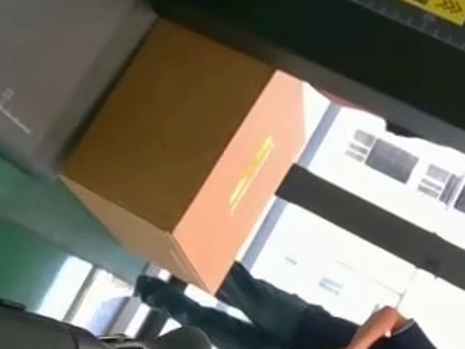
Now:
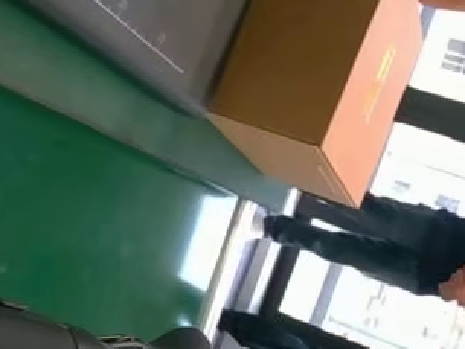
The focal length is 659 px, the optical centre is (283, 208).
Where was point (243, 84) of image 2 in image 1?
[100, 154]
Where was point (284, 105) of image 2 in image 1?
[141, 184]
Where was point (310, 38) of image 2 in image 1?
[181, 121]
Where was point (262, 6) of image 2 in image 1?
[138, 79]
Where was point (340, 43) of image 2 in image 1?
[211, 132]
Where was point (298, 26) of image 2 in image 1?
[171, 106]
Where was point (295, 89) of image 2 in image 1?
[156, 169]
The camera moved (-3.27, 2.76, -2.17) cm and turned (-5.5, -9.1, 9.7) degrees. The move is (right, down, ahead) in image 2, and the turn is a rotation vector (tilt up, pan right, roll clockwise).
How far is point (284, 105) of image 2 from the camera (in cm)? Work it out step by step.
Match in image 1: (141, 184)
Lens distortion: small
With the camera's turn undone = (141, 184) rotated by (5.5, 9.1, -9.7) degrees = (240, 137)
Disparity in x = 240 − 284 = -44 px
Pixels from centre = 240 − 283 = -43 px
Depth = (focal length × move right − pixels from centre × move ahead) / disparity = (659 × (-3.27) − (-43) × (-2.17)) / (-44) = (-2154.93 − 93.31) / (-44) = -2248.24 / (-44) = 51.1 cm
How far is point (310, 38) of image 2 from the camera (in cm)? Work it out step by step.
Match in image 1: (181, 121)
Lens distortion: small
With the camera's turn undone = (181, 121) rotated by (5.5, 9.1, -9.7) degrees = (267, 67)
Disparity in x = 267 − 310 = -43 px
Pixels from centre = 267 − 283 = -16 px
Depth = (focal length × move right − pixels from centre × move ahead) / disparity = (659 × (-3.27) − (-16) × (-2.17)) / (-43) = (-2154.93 − 34.72) / (-43) = -2189.65 / (-43) = 50.9 cm
